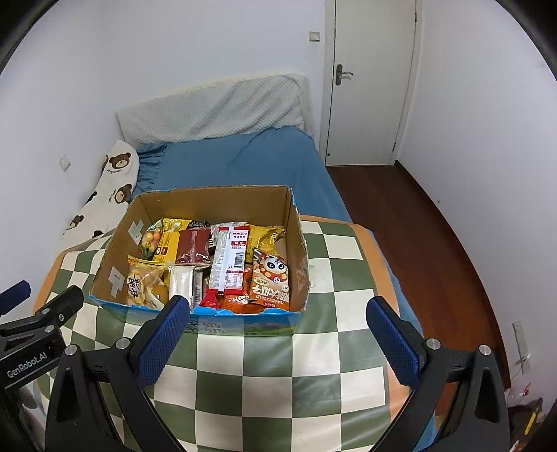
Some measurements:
Question: Point to any cloth, then give the depth in centimeters. Not visible? Then just say "none".
Answer: (x=279, y=365), 30.2cm

Question: Along the viewing direction, how far away is the surface at (x=413, y=106)?
Answer: Its depth is about 146.7cm.

Question: Give a pixel on the white door, and its distance along the optical axis in centimeters. Not visible? Then just say "none".
Answer: (x=369, y=80), 134.2cm

Question: Could you estimate how far the surface at (x=425, y=324) is from the camera?
Answer: Somewhere near 103.1cm.

